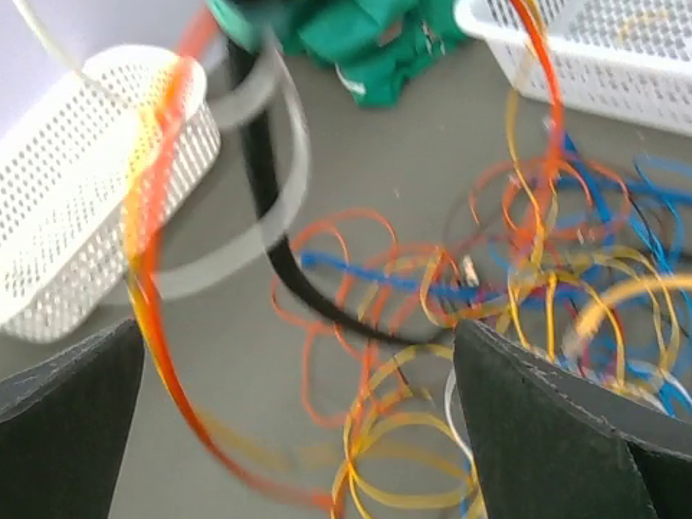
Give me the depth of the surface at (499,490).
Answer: 4.6 in
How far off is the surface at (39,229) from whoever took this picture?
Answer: 26.0 in
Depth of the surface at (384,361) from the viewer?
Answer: 17.2 in
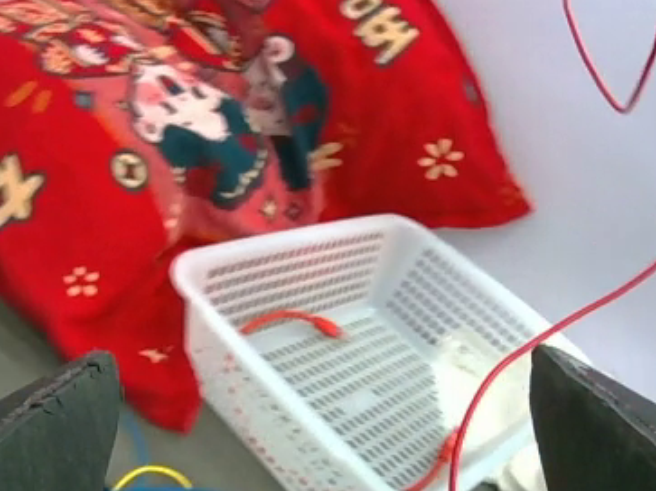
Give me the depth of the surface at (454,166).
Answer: 29.1 in
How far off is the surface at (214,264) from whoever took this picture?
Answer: 21.8 in
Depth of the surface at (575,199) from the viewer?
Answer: 29.8 in
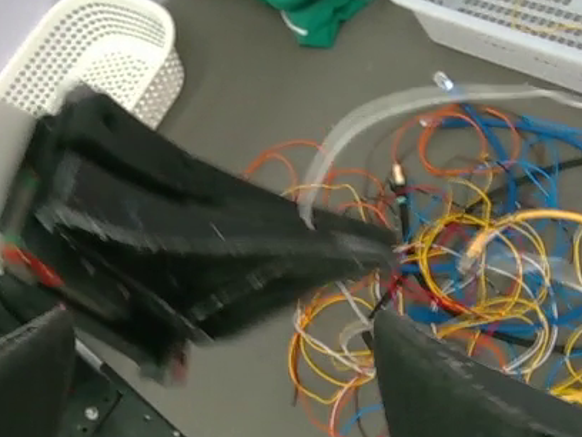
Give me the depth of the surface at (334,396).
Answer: 21.3 in
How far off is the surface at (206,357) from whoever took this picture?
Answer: 23.4 in
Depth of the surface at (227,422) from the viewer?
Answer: 22.1 in
